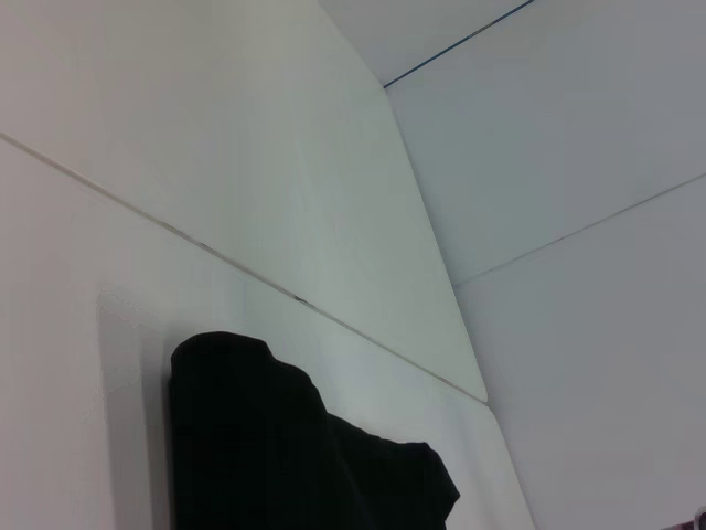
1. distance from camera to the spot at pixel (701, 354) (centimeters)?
78.4 cm
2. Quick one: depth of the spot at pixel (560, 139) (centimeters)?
95.4 cm
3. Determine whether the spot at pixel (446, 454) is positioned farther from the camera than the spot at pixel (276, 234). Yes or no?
yes
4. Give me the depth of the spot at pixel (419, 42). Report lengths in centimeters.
106.3 cm
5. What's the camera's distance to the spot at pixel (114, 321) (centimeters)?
32.0 cm
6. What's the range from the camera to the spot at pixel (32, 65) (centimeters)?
34.8 cm
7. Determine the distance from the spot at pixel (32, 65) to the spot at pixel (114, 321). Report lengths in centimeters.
14.2 cm
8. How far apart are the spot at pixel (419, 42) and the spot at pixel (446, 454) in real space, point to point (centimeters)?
67.6 cm
